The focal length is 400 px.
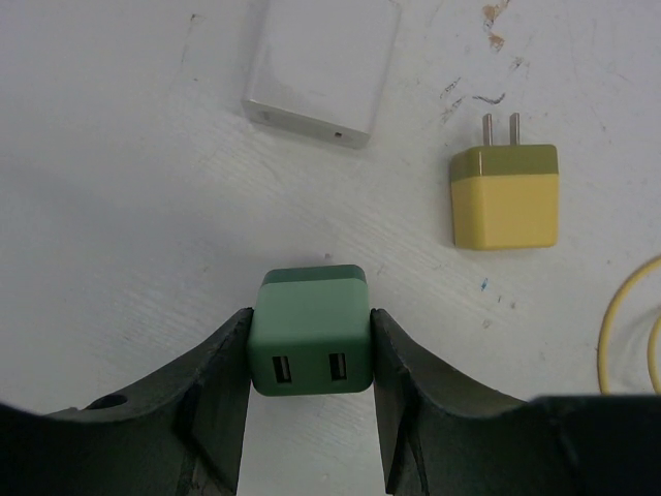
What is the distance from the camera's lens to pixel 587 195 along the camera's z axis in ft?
0.654

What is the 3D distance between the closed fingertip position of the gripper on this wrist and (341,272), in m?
0.021

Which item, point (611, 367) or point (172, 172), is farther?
point (611, 367)

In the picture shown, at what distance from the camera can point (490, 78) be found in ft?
0.637

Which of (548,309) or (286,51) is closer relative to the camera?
(286,51)

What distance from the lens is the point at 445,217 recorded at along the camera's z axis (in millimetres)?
193

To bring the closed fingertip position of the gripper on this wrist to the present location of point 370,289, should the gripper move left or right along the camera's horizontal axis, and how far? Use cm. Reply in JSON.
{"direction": "right", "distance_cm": 2.4}

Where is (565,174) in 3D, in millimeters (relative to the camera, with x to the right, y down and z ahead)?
(113, -38, 198)

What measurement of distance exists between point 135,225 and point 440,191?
14.2cm

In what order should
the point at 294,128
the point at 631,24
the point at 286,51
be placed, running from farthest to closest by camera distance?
the point at 631,24 → the point at 294,128 → the point at 286,51

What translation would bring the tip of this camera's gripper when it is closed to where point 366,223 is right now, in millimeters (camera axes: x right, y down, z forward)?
(22, -37, 42)

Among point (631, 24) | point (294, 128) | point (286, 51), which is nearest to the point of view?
point (286, 51)

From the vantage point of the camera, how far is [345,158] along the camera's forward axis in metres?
0.189

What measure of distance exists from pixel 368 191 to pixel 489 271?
7.1cm

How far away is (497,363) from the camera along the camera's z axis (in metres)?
0.197

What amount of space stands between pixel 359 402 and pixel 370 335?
0.251ft

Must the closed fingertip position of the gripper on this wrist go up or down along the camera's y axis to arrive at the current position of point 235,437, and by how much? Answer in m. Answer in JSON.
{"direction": "down", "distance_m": 0.028}

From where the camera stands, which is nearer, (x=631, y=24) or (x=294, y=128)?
(x=294, y=128)

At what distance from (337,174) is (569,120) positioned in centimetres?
11.9

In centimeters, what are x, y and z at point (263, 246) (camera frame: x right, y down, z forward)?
(-3.4, -0.2, 18.6)

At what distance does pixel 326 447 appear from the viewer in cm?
19.1

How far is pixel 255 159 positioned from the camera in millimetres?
185

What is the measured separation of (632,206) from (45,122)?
0.926 ft

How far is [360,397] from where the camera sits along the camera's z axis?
19.2 cm

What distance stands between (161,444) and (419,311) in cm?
14.6

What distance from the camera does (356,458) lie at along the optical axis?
19.3 cm

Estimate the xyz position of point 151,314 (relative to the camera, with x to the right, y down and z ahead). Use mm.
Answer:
(-85, 29, 182)
